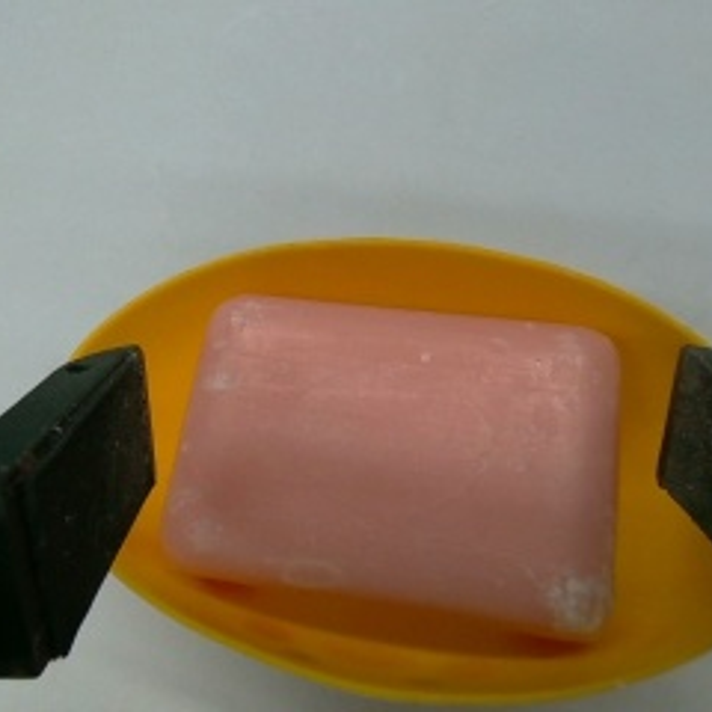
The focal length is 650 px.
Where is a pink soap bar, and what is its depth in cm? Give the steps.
Position in the image: (393, 467)
Opposite edges: (187, 417), (611, 489)
Size in pixels = sqrt((611 - 187)^2 + (489 - 417)^2) = 430 px
True size: about 7.3 cm
Depth = focal length * true size / size in pixels = 650 * 7.3 / 430 = 11.0 cm
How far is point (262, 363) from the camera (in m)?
0.116
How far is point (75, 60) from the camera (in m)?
0.229
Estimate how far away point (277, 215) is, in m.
0.194
